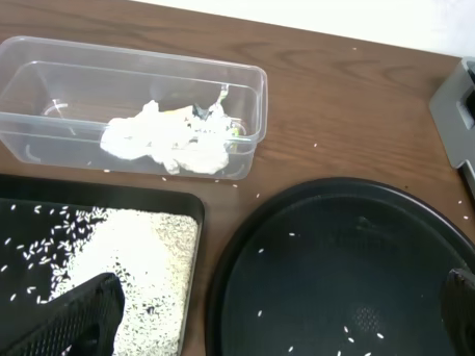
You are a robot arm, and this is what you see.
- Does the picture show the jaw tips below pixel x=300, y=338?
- No
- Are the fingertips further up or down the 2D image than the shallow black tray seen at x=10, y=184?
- Down
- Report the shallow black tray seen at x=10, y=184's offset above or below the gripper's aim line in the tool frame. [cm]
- Down 10.9 cm
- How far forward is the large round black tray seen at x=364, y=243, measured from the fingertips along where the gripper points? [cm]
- 27.7 cm
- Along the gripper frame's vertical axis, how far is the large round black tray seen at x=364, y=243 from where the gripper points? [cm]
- Down 20.4 cm
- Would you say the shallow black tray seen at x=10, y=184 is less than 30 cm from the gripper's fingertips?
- No
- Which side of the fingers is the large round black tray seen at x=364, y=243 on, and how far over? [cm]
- Right 10.3 cm
